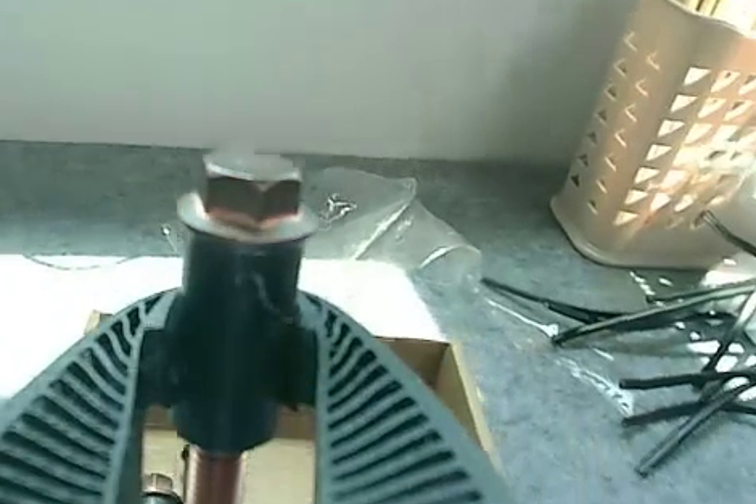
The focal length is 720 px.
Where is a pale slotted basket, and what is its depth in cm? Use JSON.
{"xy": [674, 152], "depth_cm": 40.6}
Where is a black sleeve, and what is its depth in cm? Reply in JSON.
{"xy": [237, 345], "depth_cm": 11.2}
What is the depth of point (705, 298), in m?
0.388
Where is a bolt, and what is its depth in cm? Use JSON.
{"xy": [250, 194], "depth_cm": 10.7}
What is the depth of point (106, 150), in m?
0.483
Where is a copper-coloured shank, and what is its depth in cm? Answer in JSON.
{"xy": [216, 496], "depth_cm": 12.4}
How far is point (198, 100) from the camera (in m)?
0.482
